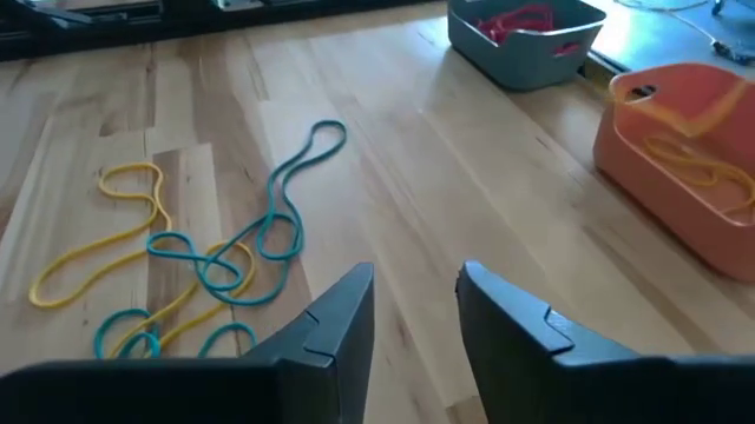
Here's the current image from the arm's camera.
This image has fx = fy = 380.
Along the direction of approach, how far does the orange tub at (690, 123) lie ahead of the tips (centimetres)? about 21 centimetres
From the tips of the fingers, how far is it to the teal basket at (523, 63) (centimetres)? about 30 centimetres
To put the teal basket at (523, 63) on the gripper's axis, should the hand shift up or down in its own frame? up
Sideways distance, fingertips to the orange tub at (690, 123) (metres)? 0.23 metres to the right
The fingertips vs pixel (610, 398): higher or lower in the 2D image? higher
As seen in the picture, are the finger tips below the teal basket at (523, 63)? yes
